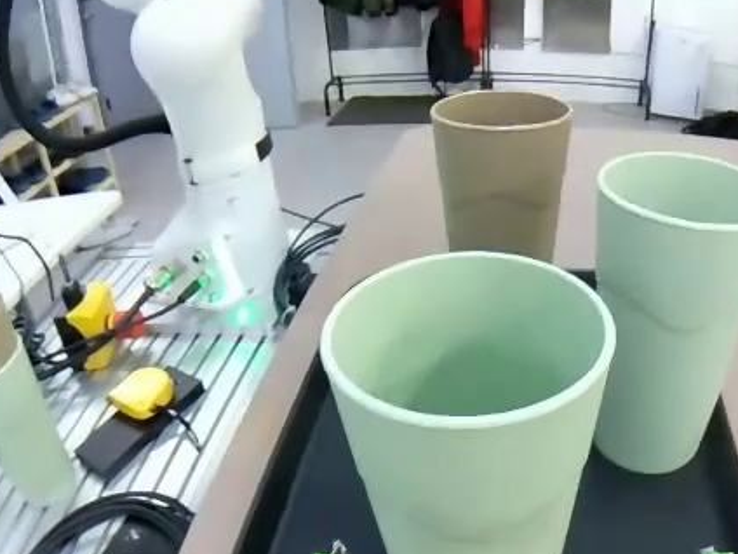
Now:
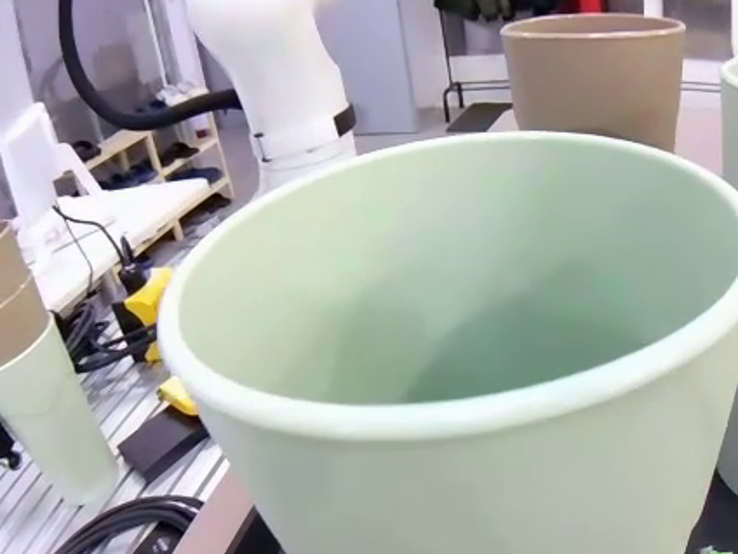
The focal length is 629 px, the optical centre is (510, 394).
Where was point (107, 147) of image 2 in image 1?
out of view
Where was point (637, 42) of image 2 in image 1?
[536, 132]
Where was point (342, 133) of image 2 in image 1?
[261, 158]
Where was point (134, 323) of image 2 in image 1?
[75, 335]
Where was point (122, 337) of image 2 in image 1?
[63, 349]
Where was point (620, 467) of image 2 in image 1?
[555, 435]
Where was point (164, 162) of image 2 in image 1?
[54, 163]
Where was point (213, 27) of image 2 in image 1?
[154, 64]
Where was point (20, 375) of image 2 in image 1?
out of view
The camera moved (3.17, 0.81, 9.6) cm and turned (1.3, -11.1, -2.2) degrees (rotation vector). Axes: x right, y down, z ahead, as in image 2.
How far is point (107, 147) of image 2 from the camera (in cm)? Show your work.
Same point in image 1: out of view, so can't triangulate
Depth ≈ 232.2 cm
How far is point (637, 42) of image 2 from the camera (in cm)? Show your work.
Same point in image 1: (536, 132)
Lens distortion: too large to triangulate
Depth ≈ 22.6 cm
